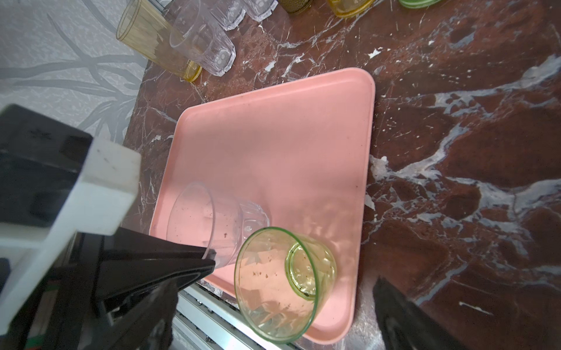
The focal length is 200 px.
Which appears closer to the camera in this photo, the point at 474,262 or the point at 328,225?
the point at 474,262

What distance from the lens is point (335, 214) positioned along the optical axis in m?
0.209

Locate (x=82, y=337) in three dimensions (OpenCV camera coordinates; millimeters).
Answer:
(-93, 74, 96)

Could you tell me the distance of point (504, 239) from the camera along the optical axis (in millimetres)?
143

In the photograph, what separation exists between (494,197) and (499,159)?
29 millimetres

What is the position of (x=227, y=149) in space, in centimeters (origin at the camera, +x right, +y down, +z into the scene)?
(-7.6, -4.1, 33.0)

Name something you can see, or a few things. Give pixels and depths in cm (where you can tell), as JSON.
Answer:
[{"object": "clear faceted glass", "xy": [212, 218]}, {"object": "pink tray", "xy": [273, 136], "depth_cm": 28.1}, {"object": "yellow-green glass", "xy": [279, 278]}]

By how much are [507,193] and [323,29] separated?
10.47 inches

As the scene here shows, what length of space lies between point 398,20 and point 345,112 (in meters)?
0.111

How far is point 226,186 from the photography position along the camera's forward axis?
0.312 m

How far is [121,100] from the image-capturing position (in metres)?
0.683

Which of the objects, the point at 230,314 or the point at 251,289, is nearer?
the point at 251,289

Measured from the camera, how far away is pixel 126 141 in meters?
0.608

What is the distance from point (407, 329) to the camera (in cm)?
7.1

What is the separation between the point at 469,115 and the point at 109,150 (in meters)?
0.256

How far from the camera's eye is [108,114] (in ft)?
2.156

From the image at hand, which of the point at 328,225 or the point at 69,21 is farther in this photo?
the point at 69,21

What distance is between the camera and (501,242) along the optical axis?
0.144m
